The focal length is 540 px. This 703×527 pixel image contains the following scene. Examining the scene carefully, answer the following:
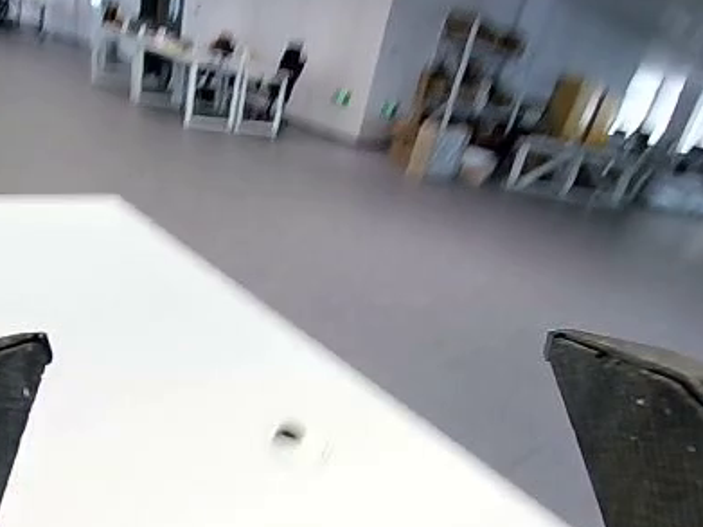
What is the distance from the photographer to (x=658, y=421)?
0.075m

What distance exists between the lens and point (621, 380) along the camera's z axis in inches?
3.28

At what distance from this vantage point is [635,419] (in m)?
0.079

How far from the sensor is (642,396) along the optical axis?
0.078 meters

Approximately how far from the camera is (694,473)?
6.8cm

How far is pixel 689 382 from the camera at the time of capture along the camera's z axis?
72 mm

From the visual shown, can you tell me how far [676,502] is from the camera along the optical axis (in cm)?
7.0
